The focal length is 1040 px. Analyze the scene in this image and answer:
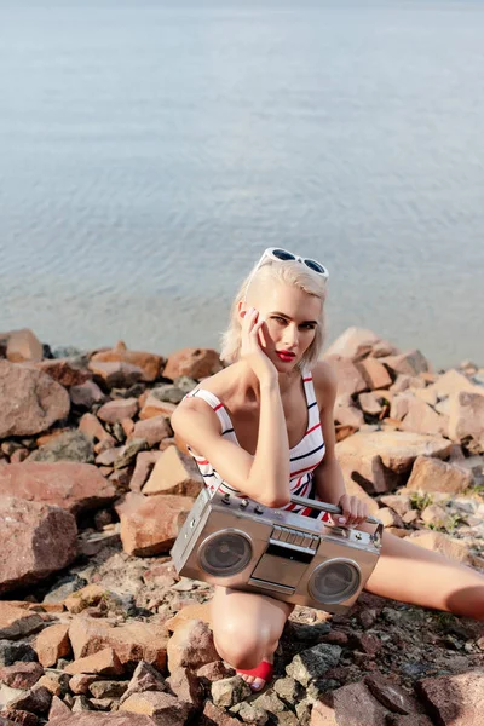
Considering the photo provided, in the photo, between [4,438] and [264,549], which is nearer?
[264,549]

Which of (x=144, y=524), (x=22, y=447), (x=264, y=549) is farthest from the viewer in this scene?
(x=22, y=447)

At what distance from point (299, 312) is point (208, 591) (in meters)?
1.26

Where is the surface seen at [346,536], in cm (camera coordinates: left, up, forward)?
(-29, -49, 290)

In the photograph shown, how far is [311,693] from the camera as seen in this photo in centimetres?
296

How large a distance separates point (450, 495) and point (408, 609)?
37.6 inches

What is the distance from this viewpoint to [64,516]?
12.9 feet

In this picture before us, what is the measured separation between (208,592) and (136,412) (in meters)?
1.62

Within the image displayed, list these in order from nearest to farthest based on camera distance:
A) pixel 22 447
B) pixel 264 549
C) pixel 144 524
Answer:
pixel 264 549
pixel 144 524
pixel 22 447

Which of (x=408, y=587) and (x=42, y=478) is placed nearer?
(x=408, y=587)

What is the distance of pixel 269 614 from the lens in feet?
9.71

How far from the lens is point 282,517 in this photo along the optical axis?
9.37 feet

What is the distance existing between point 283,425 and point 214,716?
82 cm

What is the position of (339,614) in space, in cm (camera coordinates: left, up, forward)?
(-30, -78, 324)

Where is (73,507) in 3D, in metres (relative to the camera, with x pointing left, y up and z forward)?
(0.69, -0.59, 4.25)

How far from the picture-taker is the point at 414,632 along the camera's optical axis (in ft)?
11.1

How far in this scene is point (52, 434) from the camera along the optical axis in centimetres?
496

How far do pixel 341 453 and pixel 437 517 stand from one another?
57 centimetres

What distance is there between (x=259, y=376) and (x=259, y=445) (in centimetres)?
19

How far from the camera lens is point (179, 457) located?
433 centimetres

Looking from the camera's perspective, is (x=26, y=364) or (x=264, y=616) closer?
(x=264, y=616)

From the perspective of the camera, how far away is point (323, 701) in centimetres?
289

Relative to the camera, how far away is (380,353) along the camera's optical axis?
19.4ft
